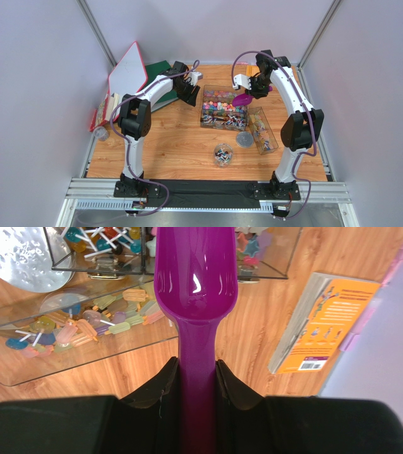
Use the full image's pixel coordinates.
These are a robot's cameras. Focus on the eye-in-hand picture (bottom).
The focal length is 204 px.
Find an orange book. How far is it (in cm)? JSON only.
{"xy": [326, 322], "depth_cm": 35.1}
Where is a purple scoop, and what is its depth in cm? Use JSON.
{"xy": [196, 269], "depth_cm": 11.5}
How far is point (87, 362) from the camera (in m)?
0.323
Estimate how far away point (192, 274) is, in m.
0.115
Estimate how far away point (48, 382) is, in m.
0.330
